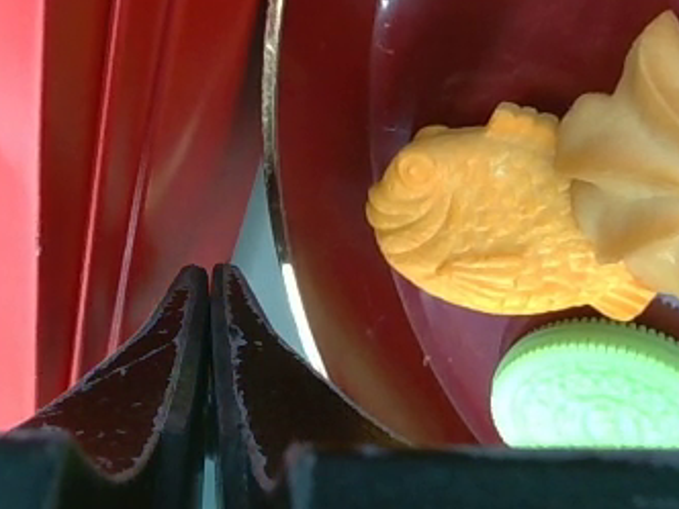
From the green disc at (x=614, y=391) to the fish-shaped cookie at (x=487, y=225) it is 5 centimetres.
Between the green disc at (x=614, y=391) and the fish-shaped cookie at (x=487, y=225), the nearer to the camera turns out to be the fish-shaped cookie.
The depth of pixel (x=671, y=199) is 12 centimetres.
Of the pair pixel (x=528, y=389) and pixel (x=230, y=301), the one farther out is pixel (x=528, y=389).
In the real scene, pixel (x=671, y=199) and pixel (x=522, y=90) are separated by 3 centimetres, point to point.
